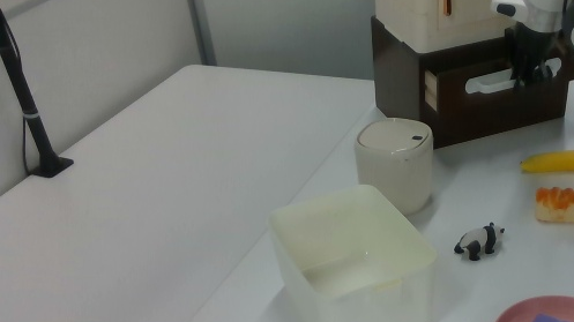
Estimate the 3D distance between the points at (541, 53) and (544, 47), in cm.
1.4
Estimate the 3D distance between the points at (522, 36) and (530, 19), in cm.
5.2
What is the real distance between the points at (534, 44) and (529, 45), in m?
0.009
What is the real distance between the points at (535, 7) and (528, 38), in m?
0.07
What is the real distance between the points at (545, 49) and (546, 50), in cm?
0.6
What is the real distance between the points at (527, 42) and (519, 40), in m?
0.02
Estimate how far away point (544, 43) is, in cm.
120.7
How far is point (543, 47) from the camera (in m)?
1.22
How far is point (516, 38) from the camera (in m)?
1.23
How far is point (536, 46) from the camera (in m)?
1.21
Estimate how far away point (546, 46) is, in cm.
121.7
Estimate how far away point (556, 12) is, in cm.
113.2
